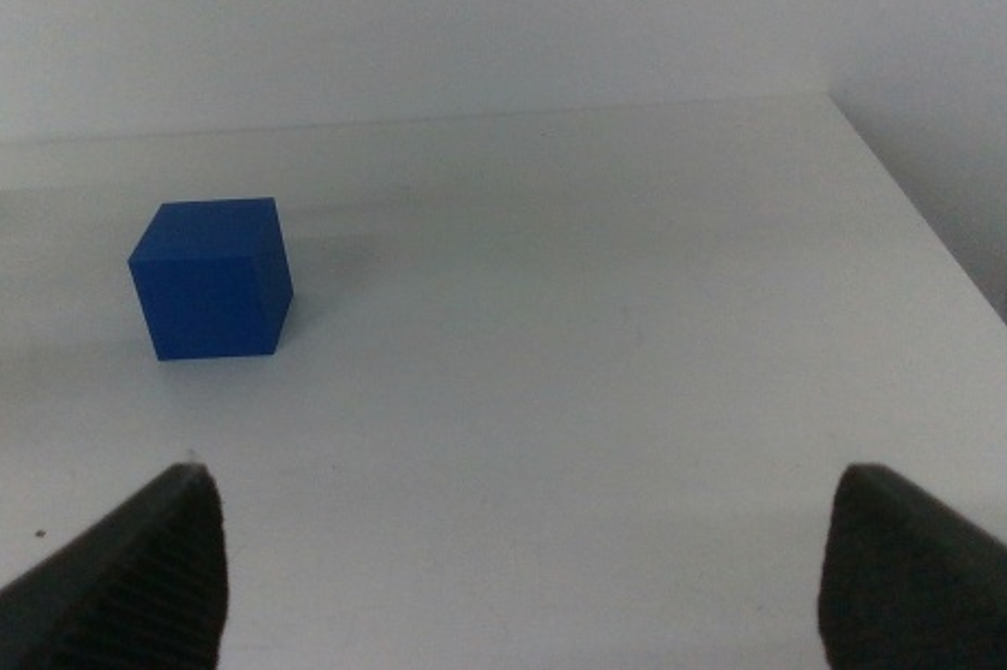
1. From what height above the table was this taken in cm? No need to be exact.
24
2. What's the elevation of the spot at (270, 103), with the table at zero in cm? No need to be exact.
2
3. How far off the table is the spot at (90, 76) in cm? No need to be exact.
5
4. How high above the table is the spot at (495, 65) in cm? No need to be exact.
4
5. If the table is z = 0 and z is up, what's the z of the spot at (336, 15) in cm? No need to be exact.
7
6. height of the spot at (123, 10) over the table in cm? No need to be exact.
8
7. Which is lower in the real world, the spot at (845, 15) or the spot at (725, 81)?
spot at (725, 81)
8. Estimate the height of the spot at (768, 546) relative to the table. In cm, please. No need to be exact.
0
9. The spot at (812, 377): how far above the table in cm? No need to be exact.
0
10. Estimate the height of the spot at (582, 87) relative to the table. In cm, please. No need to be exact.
2
